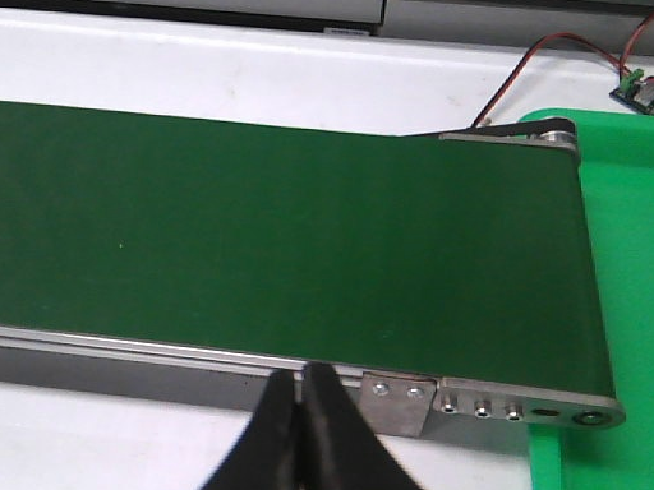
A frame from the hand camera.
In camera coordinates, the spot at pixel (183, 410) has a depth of 343 millimetres.
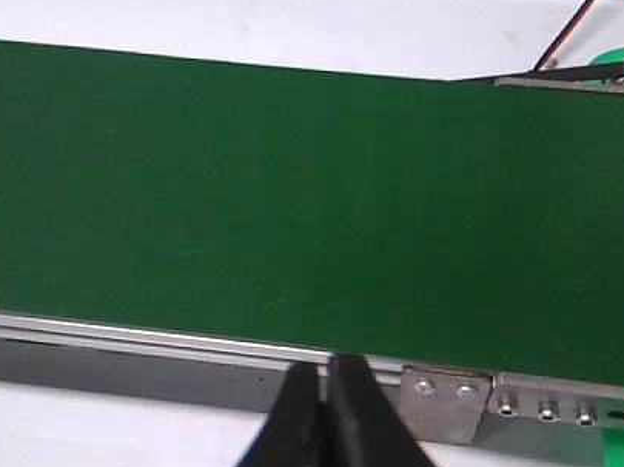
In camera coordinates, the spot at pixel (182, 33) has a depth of 491 millimetres.
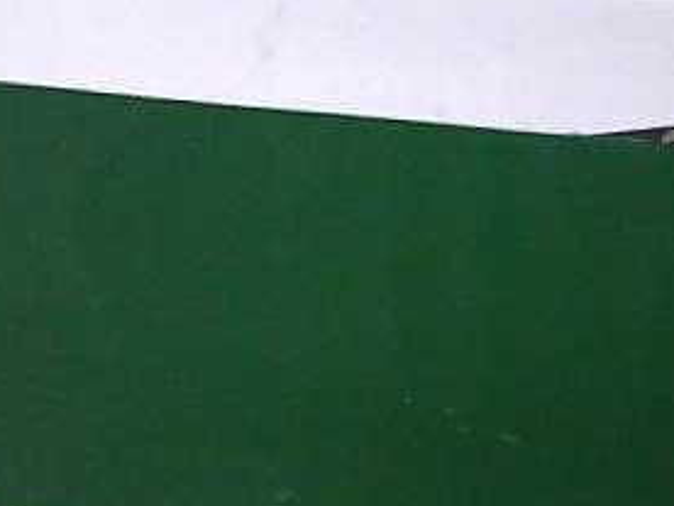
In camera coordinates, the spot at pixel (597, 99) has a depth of 481 millimetres.
